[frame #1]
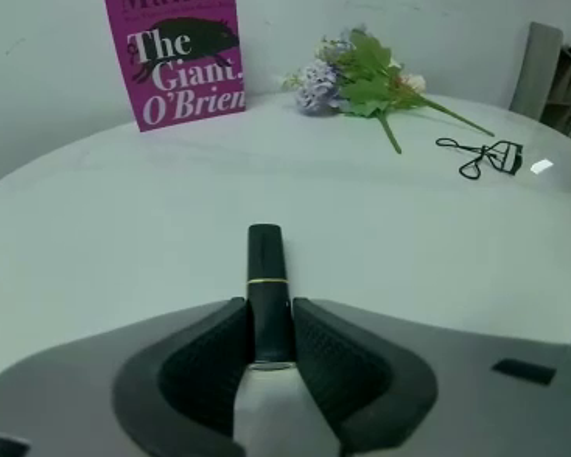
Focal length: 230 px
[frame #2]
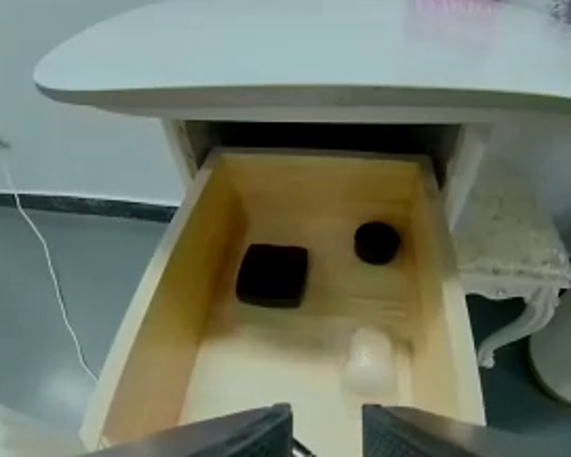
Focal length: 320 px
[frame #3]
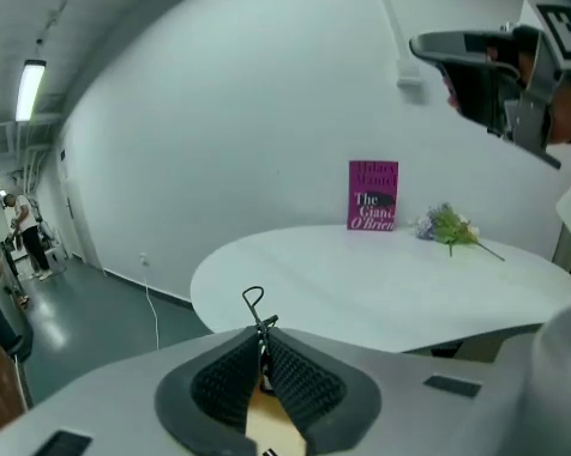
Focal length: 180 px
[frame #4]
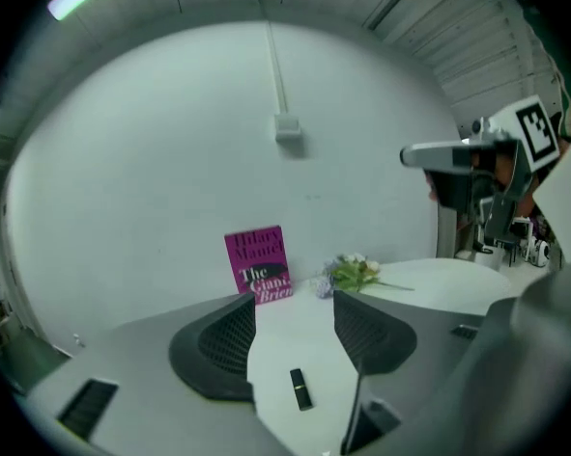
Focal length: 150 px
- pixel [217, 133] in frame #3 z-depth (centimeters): 75.9
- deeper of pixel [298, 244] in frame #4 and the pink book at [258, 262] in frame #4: pixel [298, 244] in frame #4
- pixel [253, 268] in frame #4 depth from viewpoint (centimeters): 40.9
